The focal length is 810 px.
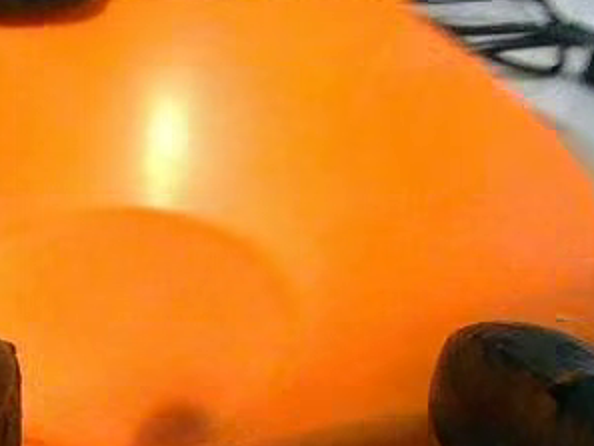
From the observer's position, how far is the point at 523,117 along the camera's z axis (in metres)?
0.226

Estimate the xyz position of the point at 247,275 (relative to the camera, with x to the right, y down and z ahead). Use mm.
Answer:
(-16, 17, 257)

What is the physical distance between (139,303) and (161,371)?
2.7 cm

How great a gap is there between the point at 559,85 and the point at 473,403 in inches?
16.84

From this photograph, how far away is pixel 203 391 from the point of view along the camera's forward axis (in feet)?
0.756

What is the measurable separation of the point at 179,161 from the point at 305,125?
0.044m

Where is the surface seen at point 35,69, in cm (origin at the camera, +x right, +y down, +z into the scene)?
(-8.7, -5.2, 26.1)

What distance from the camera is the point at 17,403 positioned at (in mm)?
94

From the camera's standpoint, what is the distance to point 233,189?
27.0 cm

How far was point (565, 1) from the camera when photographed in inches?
21.46

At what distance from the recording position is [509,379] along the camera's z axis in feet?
0.286

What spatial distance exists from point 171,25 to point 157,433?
0.442 ft

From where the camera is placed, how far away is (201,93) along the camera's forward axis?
10.67 inches

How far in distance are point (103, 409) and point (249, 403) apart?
0.138ft

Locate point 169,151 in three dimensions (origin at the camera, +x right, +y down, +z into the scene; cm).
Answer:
(-4.4, -2.4, 27.2)

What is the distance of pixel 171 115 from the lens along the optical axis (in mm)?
271

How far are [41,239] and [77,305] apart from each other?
1.16 inches

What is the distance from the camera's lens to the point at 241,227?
0.878 ft
